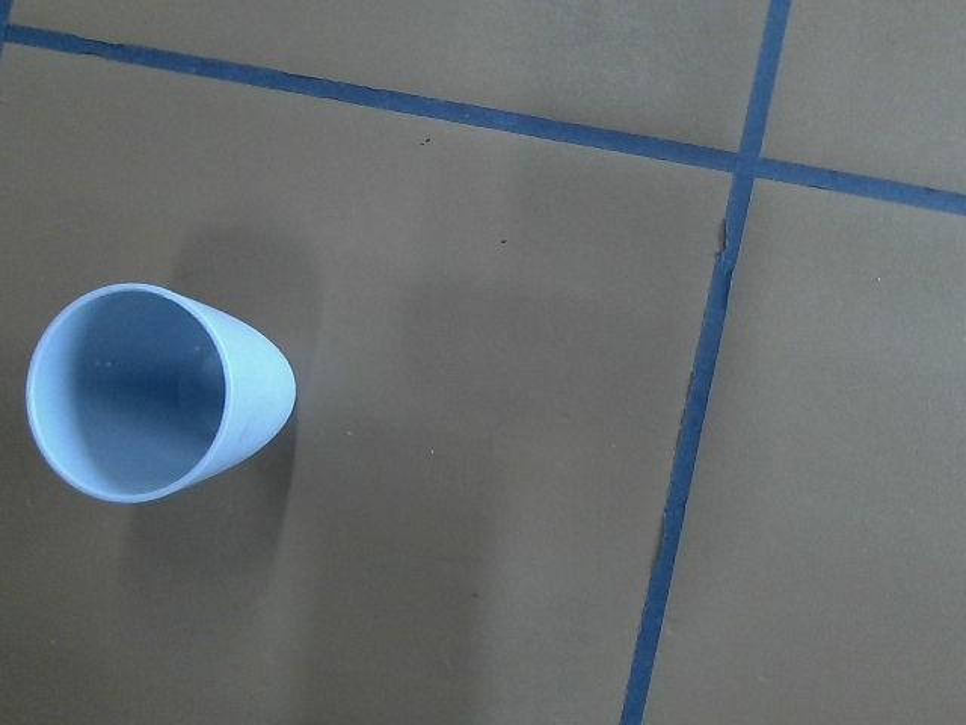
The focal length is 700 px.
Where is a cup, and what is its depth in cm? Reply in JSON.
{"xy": [156, 391], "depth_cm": 32.8}
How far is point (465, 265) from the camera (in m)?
0.35
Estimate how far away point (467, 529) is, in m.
0.34
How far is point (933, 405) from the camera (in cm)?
33.1
